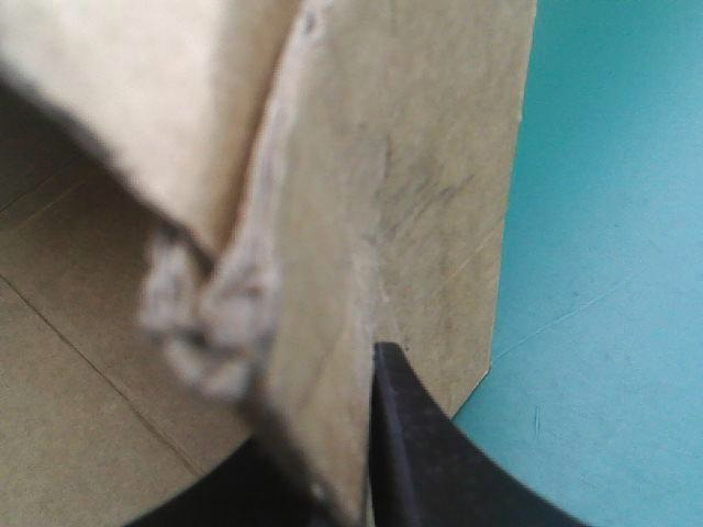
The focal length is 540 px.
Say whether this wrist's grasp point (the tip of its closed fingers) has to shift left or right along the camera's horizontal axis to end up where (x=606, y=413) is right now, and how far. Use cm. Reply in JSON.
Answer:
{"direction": "right", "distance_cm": 9.1}

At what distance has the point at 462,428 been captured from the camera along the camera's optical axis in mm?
204

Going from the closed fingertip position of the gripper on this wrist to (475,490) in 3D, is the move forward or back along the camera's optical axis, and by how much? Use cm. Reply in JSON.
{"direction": "back", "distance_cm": 5.5}

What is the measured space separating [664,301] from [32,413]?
270 mm

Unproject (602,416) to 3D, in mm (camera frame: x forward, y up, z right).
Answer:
(196, -64, 90)

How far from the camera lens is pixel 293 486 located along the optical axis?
0.07 metres

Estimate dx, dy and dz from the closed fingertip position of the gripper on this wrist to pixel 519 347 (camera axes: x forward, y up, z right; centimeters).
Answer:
(9.4, -1.1, 6.5)

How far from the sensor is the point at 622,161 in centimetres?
25.1

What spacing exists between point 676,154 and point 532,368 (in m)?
0.12

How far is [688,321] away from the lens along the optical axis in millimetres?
207

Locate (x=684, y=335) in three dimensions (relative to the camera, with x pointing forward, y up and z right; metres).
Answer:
(0.204, -0.036, 0.125)

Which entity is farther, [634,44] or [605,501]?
[634,44]

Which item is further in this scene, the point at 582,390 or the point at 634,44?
the point at 634,44

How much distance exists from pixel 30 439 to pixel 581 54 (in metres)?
0.33

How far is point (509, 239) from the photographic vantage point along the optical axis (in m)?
0.24

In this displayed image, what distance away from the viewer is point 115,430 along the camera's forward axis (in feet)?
0.76

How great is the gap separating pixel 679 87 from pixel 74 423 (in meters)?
0.32

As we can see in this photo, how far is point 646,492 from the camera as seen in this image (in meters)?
0.18

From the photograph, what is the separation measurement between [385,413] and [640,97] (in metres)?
0.25

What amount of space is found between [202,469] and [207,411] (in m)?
0.02

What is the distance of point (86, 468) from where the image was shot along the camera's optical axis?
226mm

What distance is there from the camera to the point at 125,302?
258 mm

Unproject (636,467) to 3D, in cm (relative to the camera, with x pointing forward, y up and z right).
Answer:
(18.5, -7.8, 9.7)

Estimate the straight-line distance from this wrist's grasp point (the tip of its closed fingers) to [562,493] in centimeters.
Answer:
11.0
